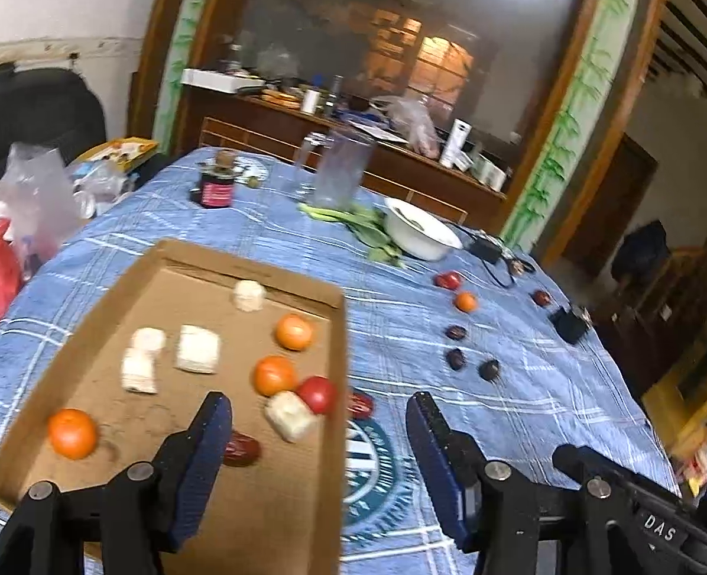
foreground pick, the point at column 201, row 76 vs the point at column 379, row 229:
the point at column 379, row 229
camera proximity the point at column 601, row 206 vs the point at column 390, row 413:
the point at column 390, row 413
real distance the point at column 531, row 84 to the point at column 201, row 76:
116.4 cm
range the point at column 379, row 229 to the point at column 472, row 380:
31.4 cm
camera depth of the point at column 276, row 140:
113.5 cm
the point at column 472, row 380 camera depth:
40.1 cm
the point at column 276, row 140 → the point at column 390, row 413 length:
106.2 cm
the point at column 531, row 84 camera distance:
105.9 cm
